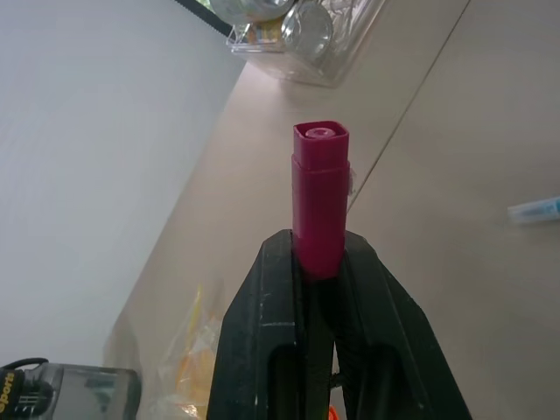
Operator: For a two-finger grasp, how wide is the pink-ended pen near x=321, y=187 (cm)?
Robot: 1.1
